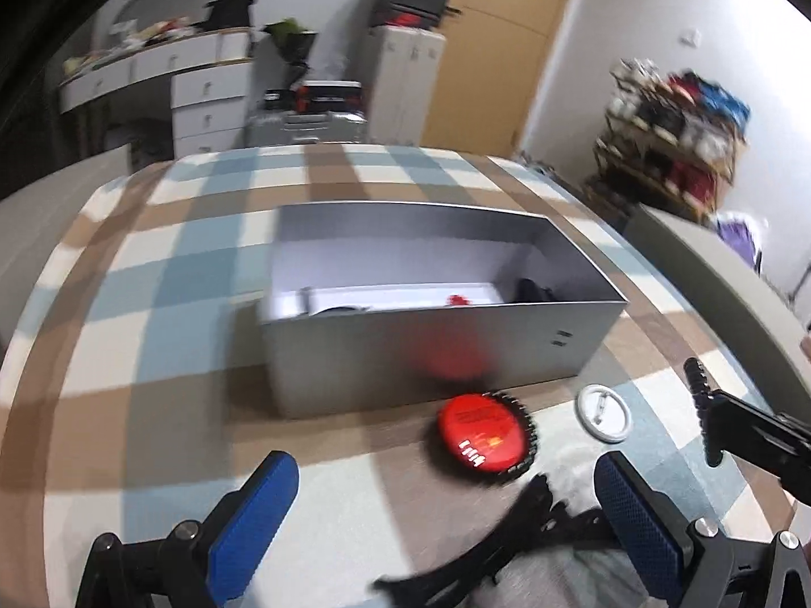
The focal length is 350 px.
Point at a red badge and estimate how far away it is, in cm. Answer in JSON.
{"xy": [484, 438], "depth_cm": 15.7}
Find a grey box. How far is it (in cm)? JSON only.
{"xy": [423, 361], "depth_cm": 15.4}
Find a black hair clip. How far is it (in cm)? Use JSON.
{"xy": [480, 554], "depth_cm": 12.4}
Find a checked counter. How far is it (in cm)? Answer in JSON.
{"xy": [161, 310], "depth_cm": 17.3}
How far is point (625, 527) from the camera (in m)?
0.082
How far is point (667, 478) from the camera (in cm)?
18.1
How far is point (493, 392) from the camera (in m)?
0.185
